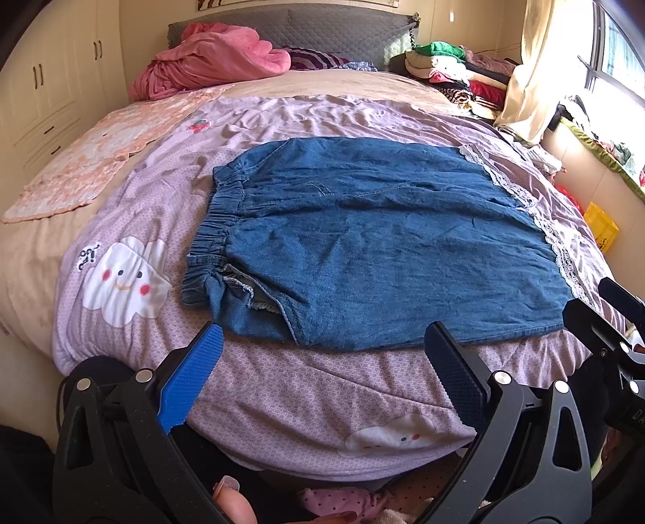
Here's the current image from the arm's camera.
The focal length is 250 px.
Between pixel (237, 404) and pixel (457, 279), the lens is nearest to pixel (237, 404).
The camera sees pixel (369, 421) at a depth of 16.3 cm.
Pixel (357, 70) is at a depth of 137.5 cm.
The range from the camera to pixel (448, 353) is 8.3 cm.
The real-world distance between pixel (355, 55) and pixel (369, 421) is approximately 220.9 cm.
